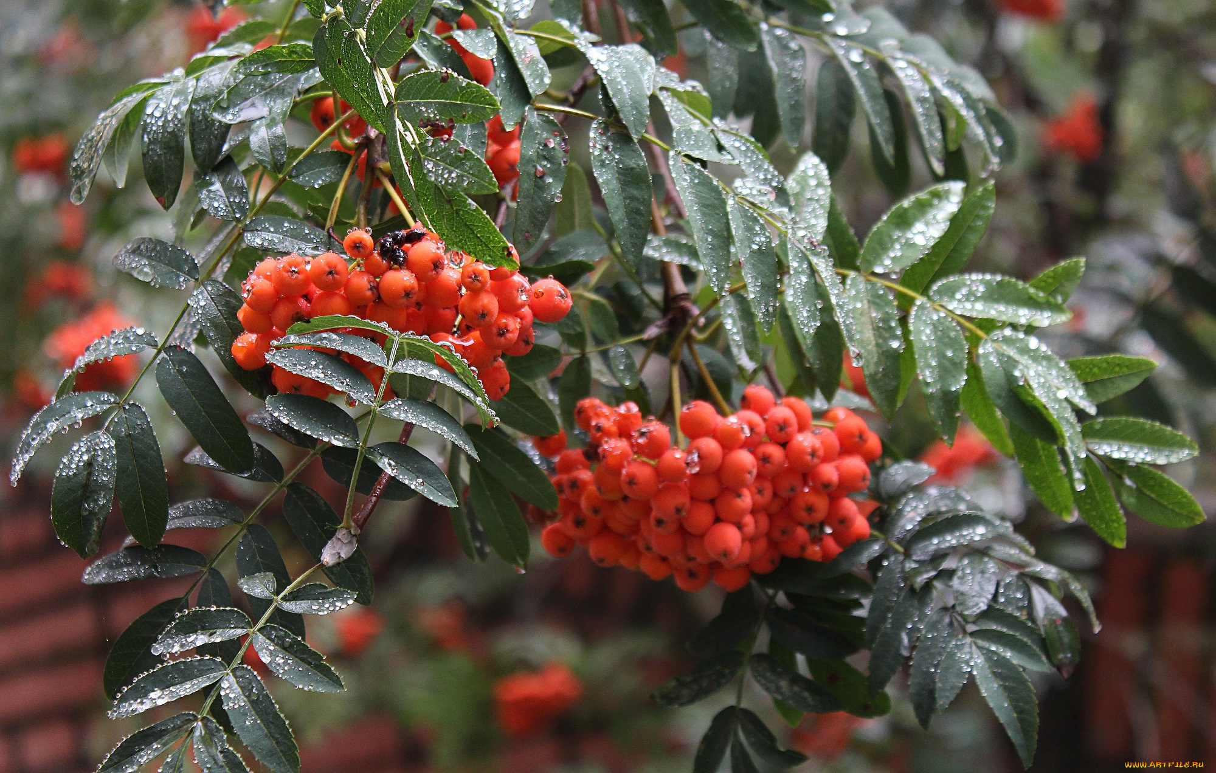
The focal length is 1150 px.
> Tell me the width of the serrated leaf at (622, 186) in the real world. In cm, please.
1.2
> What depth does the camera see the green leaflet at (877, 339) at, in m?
0.294
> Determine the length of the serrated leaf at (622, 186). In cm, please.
3.6
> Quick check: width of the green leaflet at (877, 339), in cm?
1.2
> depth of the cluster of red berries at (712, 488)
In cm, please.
29.7
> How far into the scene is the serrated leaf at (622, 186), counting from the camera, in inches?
11.0
